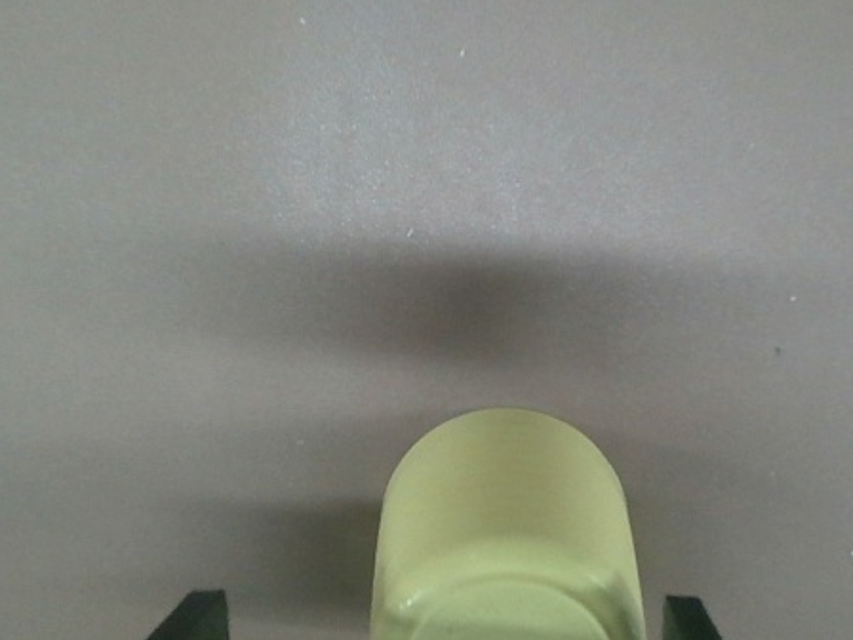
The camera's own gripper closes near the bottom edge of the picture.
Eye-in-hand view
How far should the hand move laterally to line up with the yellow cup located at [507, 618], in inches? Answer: right 0.5
